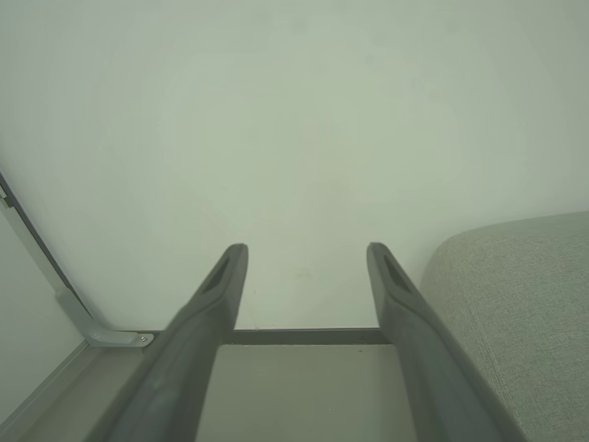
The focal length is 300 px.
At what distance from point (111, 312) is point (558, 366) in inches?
39.37

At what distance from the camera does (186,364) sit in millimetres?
66

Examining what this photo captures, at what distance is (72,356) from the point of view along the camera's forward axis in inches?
32.26

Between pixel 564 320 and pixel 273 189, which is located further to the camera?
pixel 273 189

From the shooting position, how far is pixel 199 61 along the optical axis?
0.510 meters

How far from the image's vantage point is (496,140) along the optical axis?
43.7 centimetres

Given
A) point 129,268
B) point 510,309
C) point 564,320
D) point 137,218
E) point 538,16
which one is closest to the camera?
point 564,320

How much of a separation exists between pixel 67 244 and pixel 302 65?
726 millimetres

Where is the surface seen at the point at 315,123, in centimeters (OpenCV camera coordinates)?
(3.6, -15.9, 50.3)

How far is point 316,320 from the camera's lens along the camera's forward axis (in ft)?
2.303

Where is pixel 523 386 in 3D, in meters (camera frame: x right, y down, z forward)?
(0.182, 0.131, 0.211)

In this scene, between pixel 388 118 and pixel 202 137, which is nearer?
pixel 388 118

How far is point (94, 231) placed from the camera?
29.24 inches

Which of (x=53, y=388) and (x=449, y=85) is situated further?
(x=53, y=388)

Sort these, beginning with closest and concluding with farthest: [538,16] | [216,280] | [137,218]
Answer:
[216,280]
[538,16]
[137,218]

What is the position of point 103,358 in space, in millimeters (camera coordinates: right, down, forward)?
(-560, 402, 884)

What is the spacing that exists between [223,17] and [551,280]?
55.0 cm

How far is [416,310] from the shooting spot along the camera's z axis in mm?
76

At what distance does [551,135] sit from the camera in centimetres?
41.2

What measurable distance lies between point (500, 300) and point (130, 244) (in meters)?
0.746

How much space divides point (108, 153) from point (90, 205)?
15.2 cm

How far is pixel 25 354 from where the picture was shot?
0.721 metres

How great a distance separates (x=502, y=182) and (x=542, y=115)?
105mm
